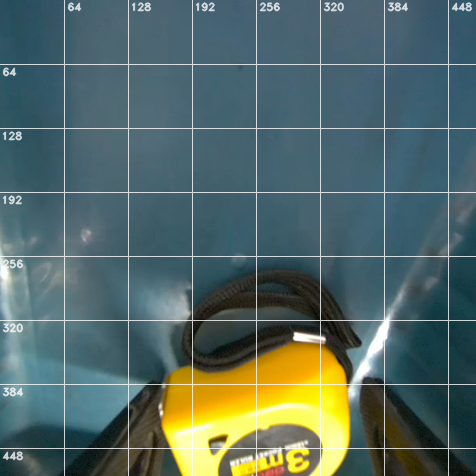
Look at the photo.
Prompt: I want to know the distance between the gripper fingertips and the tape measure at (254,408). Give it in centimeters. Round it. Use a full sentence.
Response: The separation between the fingertips and the tape measure at (254,408) measures 2 cm.

